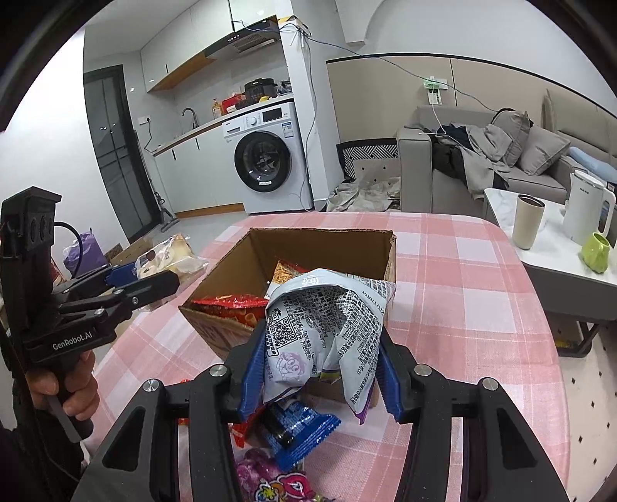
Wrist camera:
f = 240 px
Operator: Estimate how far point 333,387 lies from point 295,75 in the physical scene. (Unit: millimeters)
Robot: 2236 mm
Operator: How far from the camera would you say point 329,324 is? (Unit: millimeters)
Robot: 103 mm
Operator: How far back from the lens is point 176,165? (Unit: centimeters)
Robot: 239.3 cm
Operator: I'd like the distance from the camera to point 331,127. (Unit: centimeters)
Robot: 228.3 cm
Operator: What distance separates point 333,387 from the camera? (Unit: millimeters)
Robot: 205 mm
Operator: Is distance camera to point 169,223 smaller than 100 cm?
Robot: no
